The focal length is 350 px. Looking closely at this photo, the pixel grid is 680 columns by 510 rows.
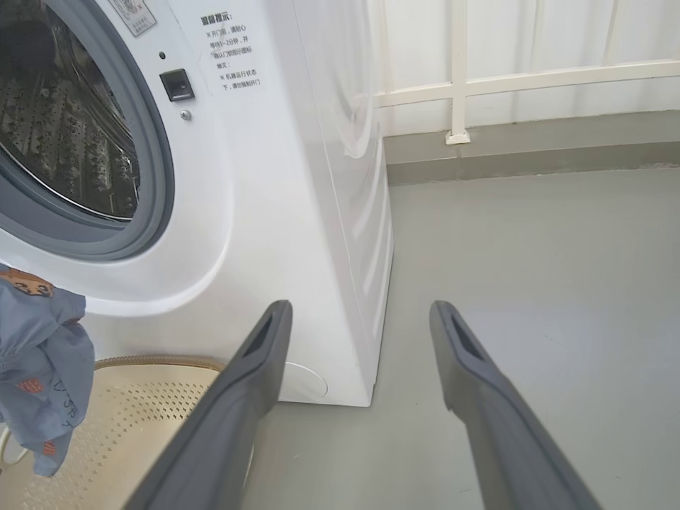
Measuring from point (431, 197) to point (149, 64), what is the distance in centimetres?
78.7

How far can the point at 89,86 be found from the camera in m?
0.589

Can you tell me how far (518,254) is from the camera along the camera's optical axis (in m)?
0.689

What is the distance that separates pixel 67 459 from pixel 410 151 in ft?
3.229

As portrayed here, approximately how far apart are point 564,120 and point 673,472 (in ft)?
3.077

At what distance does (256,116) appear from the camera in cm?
25.3

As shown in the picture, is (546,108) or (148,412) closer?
(148,412)

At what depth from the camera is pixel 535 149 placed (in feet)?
2.875

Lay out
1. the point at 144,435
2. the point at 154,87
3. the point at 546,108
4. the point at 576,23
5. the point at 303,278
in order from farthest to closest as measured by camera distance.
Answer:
the point at 546,108
the point at 576,23
the point at 144,435
the point at 303,278
the point at 154,87

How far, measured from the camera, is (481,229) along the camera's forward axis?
78.2 centimetres

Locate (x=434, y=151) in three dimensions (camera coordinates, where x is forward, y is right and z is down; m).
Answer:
(0.971, 0.268, -0.292)

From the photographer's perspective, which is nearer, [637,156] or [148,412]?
[148,412]

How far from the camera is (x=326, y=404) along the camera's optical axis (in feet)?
1.729

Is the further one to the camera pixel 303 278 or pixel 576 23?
pixel 576 23

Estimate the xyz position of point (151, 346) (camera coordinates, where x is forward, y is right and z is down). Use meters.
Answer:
(0.487, -0.264, 0.127)

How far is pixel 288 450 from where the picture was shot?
0.485 metres

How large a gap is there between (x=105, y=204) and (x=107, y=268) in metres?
0.129

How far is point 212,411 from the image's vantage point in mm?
63

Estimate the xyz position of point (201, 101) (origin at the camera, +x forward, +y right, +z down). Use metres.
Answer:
(0.271, -0.108, -0.120)

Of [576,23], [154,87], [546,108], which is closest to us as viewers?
[154,87]

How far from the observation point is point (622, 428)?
1.347 ft

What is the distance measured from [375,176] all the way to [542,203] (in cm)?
51.0

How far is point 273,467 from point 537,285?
1.730 ft
